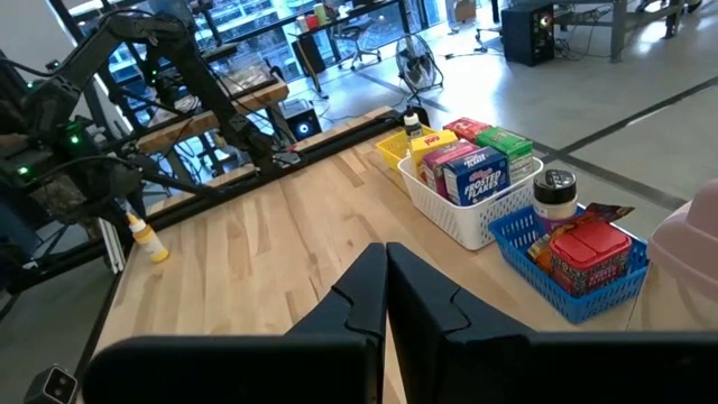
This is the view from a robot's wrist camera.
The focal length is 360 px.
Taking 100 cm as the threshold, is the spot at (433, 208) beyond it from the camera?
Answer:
No
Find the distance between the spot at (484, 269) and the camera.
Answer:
48.9 cm
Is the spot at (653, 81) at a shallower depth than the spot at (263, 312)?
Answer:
No
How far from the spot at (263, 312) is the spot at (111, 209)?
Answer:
36.5 cm
